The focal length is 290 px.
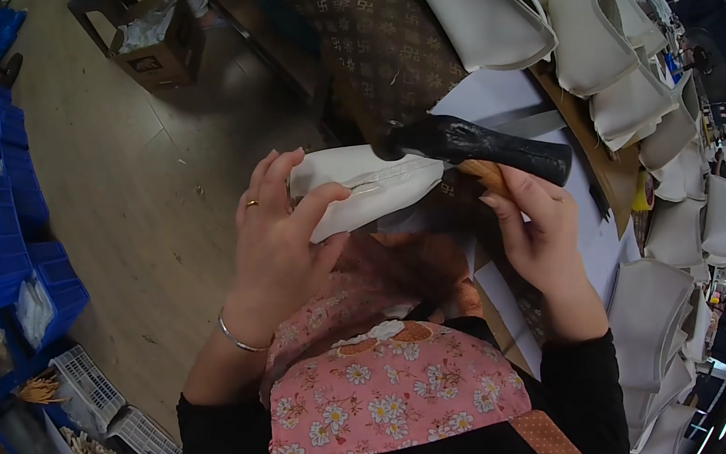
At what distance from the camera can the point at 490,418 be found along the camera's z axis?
0.601 ft

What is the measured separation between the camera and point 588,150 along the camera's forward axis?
34.7 centimetres

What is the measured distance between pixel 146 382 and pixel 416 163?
1521 mm

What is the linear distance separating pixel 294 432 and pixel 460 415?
0.136m

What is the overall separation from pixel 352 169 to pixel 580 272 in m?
0.239

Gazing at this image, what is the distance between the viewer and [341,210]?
0.860ft

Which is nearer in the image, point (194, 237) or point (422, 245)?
point (422, 245)

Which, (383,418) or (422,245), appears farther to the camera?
(422,245)

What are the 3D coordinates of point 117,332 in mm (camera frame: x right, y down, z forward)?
(-1133, 510, 889)

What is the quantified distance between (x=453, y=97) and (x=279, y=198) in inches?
9.84

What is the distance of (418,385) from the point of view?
0.726 ft

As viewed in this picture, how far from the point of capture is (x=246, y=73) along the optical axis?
3.060 feet

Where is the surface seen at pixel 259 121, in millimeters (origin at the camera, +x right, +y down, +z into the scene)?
(-385, -394, 963)

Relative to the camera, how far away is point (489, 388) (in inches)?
8.22

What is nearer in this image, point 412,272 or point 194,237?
point 412,272

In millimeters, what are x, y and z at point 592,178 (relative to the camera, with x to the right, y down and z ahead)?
(433, -86, 399)

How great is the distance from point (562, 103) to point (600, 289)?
37.9 cm

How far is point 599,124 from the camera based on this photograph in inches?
12.44

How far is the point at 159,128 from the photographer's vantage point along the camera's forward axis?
867 millimetres

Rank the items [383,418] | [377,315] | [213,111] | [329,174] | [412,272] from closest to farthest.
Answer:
[383,418] < [329,174] < [377,315] < [412,272] < [213,111]

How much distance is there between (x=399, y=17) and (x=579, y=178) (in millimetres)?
400

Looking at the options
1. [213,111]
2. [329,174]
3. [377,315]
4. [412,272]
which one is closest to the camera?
[329,174]

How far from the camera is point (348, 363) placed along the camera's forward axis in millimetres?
243
